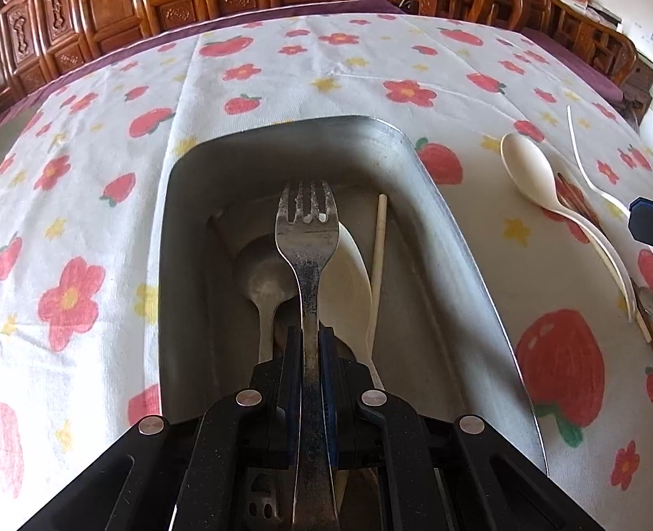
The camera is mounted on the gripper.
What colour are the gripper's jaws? Black
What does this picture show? A black gripper is over a grey metal tray holding a fork and spoons, on a table covered with a strawberry and flower patterned cloth.
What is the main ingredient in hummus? Chickpeas
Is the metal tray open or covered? The metal tray is open, with no lid on it.
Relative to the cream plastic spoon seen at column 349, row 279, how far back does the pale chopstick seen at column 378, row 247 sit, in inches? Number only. 1.1
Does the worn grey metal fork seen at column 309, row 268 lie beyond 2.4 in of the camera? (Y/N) Y
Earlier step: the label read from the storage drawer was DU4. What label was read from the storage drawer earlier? DU4
